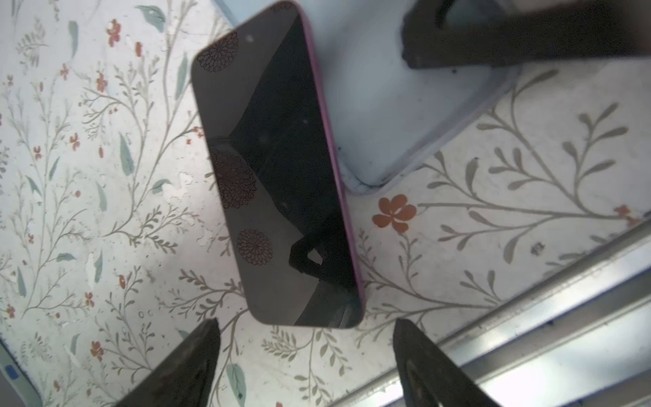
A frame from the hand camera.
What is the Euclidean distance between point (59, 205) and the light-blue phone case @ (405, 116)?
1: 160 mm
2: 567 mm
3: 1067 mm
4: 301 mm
4
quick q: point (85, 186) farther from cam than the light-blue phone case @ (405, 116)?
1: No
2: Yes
2
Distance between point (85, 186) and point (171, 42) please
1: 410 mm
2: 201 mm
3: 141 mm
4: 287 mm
3
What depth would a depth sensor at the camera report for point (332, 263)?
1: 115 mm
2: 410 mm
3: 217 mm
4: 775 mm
1
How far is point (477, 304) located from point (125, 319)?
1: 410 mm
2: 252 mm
2
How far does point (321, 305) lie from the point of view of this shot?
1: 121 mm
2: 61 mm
1
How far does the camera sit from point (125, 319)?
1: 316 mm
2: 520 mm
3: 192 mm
3
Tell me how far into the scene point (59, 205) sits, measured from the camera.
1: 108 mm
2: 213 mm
2
